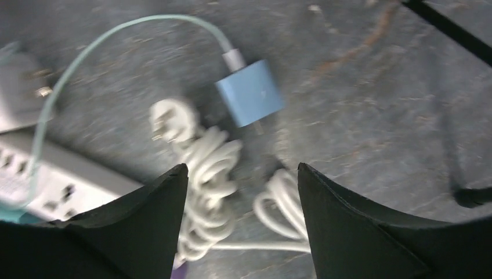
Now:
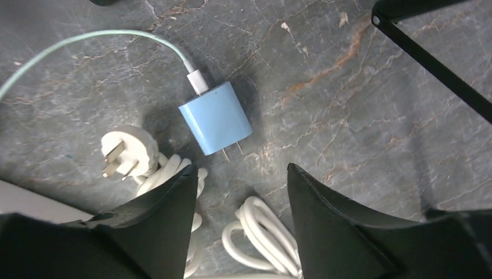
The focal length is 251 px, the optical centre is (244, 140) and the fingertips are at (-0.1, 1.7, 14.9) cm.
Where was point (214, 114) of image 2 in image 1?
[248, 90]
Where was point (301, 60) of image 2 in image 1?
[330, 40]
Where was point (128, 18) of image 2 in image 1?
[175, 4]
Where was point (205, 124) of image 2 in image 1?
[240, 99]
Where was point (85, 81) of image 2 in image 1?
[135, 61]
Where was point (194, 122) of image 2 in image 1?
[230, 97]
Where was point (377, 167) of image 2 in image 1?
[404, 145]
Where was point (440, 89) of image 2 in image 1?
[469, 67]
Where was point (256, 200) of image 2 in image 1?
[286, 173]
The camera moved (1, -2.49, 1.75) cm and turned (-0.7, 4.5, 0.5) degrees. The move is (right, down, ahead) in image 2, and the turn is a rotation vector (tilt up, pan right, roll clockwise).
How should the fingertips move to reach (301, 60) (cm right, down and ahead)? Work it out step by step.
Match in image 1: (330, 40)
Lens distortion: small
Corrected for the turn = (330, 40) rotated by (0.7, -4.5, -0.5) degrees = (308, 38)
Parallax in y = 38 - 60 = -22 px
Pixels from centre = 38 - 140 = -102 px
Depth = (focal length × move down - pixels from centre × move ahead) / parallax = (251 × (-2.49) - (-102) × 1.75) / (-22) = (-624.99 - (-178.5)) / (-22) = -446.49 / (-22) = 20.3 cm
Right of the camera = (x - centre x) × depth / focal length = (301 - 244) × 20.3 / 251 = 4.6 cm
Down from the camera = (y - centre y) × depth / focal length = (60 - 140) × 20.3 / 251 = -6.5 cm
Offset = (right, down, depth) - fingertips = (4.6, -6.5, 20.3) - (-0.1, 1.7, 14.9) = (4.7, -8.2, 5.4) cm
Between the fingers? no
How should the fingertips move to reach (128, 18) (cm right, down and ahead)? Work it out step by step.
Match in image 1: (175, 4)
Lens distortion: small
Corrected for the turn = (175, 4) rotated by (0.7, -4.5, -0.5) degrees = (151, -3)
Parallax in x = 151 - 128 = 23 px
Pixels from centre = 151 - 244 = -93 px
Depth = (focal length × move right - pixels from centre × move ahead) / parallax = (251 × 1 - (-93) × 1.75) / 23 = (251 - (-162.75)) / 23 = 413.75 / 23 = 18.0 cm
Right of the camera = (x - centre x) × depth / focal length = (128 - 244) × 18.0 / 251 = -8.3 cm
Down from the camera = (y - centre y) × depth / focal length = (18 - 140) × 18.0 / 251 = -8.7 cm
Offset = (right, down, depth) - fingertips = (-8.3, -8.7, 18.0) - (-0.1, 1.7, 14.9) = (-8.2, -10.4, 3.1) cm
Between the fingers? no
